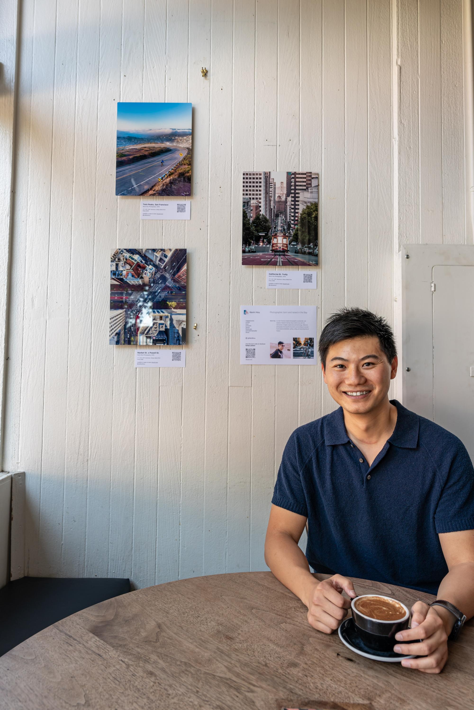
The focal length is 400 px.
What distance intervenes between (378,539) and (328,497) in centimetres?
17

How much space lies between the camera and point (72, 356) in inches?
70.9

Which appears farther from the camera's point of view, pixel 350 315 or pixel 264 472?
pixel 264 472

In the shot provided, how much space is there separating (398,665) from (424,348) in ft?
4.29

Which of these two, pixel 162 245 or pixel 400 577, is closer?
pixel 400 577

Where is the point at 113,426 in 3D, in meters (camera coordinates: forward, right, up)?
(1.79, -0.56, -0.32)

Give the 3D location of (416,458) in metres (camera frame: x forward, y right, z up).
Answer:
(1.11, 0.50, -0.29)

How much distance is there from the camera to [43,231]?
5.99 feet

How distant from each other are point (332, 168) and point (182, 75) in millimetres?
813

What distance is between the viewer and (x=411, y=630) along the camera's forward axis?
66 cm

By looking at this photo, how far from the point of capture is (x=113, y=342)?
5.87 ft

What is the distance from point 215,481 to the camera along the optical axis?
5.81ft

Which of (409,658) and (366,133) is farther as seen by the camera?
(366,133)

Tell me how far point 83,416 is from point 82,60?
1.65 m

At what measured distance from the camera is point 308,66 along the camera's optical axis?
183cm

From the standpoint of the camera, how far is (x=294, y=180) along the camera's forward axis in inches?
71.5

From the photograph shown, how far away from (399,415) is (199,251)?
1110mm

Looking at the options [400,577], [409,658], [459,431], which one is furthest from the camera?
[459,431]

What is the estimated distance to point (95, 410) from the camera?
1789 mm

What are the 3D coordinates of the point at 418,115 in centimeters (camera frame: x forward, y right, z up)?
(182, 83, 110)

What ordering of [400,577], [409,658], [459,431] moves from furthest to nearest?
[459,431], [400,577], [409,658]

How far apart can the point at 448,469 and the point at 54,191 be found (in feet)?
6.33

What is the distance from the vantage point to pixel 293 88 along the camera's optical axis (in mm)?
1833
